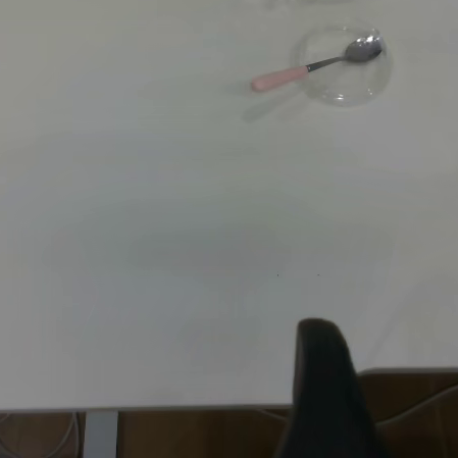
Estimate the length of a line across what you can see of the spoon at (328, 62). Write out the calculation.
Physical size ~ 12.8 cm
Edge pixels: (256, 91), (382, 42)
Size in the image = sqrt((382 - 256)**2 + (91 - 42)**2) = 135 px
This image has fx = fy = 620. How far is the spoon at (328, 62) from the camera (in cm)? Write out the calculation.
Depth = focal length * physical size / size in the image = 620 * 12.8 / 135 = 58.8 cm
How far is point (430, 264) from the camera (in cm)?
48.9
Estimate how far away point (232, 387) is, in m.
0.451
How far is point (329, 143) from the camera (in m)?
0.536
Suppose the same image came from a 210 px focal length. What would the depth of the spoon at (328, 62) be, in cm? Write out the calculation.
Depth = focal length * physical size / size in the image = 210 * 12.8 / 135 = 19.9 cm
